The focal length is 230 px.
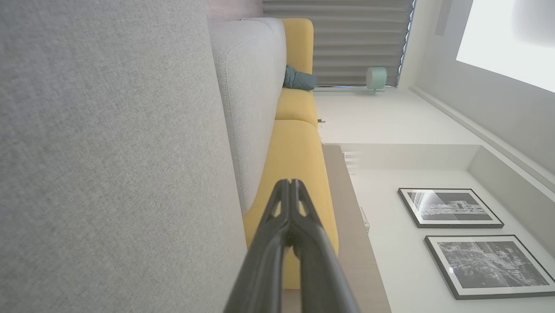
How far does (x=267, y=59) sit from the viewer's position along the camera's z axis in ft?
3.58

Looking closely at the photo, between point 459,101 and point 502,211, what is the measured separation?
5.116 feet

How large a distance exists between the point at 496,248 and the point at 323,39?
3223mm

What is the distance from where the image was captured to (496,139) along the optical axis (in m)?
2.02

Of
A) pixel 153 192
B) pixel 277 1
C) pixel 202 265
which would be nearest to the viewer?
pixel 153 192

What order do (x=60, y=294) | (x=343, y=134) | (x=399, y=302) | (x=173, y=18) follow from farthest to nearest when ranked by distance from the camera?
(x=343, y=134), (x=399, y=302), (x=173, y=18), (x=60, y=294)

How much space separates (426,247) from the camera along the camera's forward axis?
1.40m

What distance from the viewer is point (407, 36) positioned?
3350mm

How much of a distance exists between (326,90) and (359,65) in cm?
67.6

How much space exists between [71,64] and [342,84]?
3.99 m

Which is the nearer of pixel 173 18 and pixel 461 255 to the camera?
pixel 173 18

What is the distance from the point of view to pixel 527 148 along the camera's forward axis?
5.822ft

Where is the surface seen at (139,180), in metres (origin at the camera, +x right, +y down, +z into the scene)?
(-0.111, 0.019, 0.189)

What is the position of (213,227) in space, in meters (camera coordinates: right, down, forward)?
(-0.093, 0.103, 0.338)

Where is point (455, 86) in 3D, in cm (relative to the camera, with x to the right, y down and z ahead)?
(219.3, -86.6, 274.7)

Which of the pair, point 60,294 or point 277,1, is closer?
point 60,294

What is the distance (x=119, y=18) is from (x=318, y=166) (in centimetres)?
111.3

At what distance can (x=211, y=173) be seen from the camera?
0.33 m

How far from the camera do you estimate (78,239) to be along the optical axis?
13.8cm

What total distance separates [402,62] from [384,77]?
738mm

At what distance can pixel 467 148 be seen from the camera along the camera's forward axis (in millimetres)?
2027

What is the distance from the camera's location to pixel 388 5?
10.461ft
